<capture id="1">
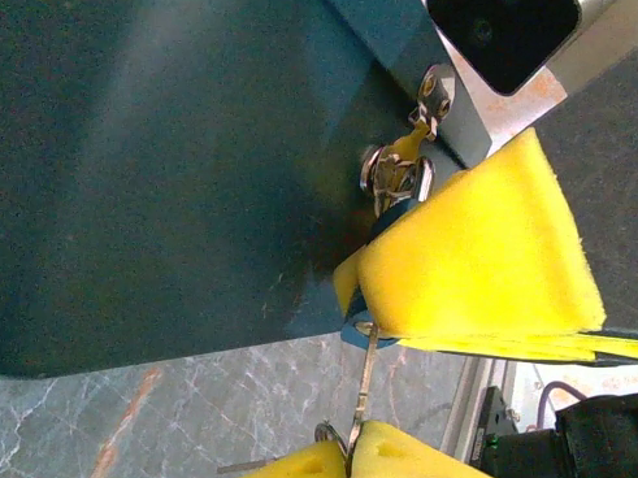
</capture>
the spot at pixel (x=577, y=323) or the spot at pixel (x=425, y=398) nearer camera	spot at pixel (x=577, y=323)
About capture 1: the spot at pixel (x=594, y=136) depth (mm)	90
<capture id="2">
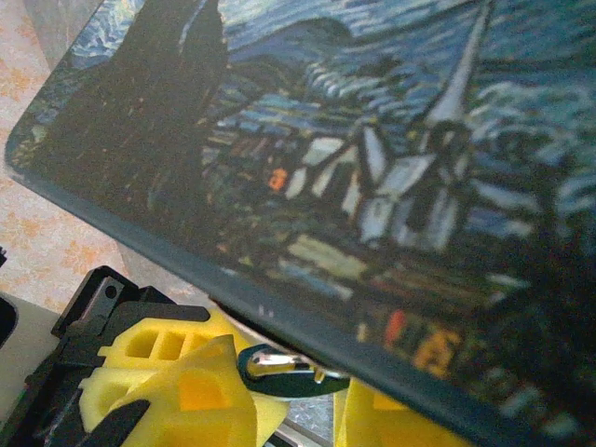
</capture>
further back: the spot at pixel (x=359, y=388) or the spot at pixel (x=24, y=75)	spot at pixel (x=24, y=75)
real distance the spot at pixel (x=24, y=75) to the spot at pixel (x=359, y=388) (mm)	691
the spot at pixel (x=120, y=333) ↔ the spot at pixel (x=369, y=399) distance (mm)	103
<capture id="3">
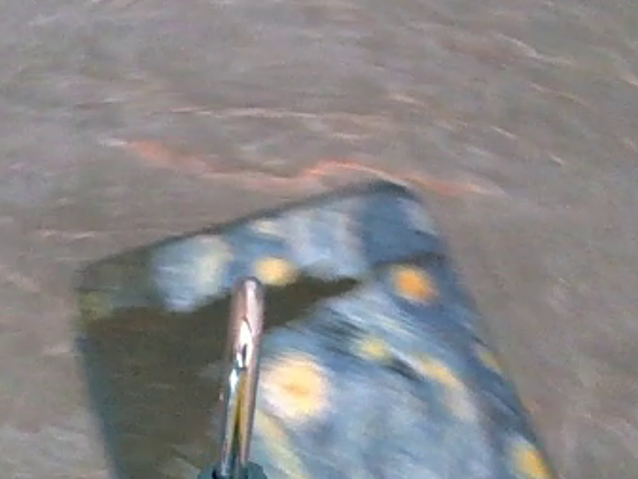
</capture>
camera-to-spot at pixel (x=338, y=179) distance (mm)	356
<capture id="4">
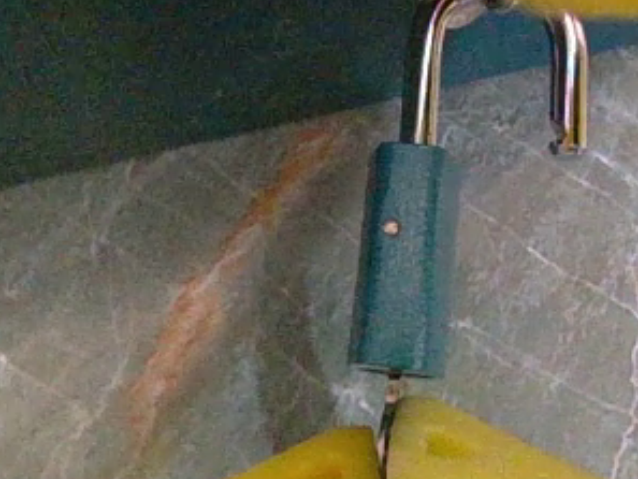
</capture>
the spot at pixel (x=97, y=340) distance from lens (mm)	111
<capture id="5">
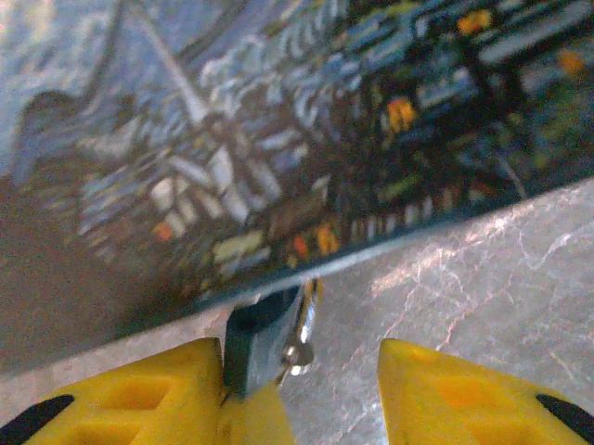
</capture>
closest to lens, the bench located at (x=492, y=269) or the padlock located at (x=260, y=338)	padlock
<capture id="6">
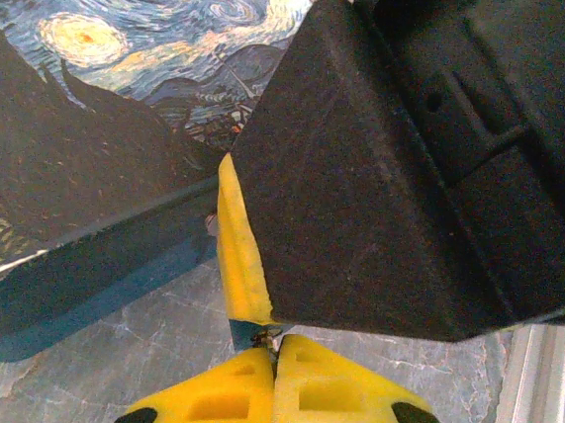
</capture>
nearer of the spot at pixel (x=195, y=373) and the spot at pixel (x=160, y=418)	spot at pixel (x=160, y=418)
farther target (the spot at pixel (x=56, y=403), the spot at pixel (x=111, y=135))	spot at pixel (x=56, y=403)
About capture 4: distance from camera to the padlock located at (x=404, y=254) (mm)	92
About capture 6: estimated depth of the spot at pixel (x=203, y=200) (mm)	107
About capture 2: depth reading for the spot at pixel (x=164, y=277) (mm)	460
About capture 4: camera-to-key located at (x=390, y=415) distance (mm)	92
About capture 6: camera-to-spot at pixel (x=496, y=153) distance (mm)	48
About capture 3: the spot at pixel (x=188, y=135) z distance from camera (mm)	349
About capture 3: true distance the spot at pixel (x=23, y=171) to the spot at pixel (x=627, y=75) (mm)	317
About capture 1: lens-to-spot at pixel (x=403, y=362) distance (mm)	386
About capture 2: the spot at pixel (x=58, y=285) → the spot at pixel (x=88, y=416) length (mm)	572
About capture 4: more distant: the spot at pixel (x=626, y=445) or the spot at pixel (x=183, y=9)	spot at pixel (x=626, y=445)
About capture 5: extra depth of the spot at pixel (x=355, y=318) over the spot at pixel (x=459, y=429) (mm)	85
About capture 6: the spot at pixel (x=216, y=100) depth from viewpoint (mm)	121
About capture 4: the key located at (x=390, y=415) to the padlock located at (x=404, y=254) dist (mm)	17
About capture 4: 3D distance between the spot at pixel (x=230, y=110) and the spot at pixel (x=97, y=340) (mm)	35
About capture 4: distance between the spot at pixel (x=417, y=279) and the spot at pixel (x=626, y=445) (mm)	61
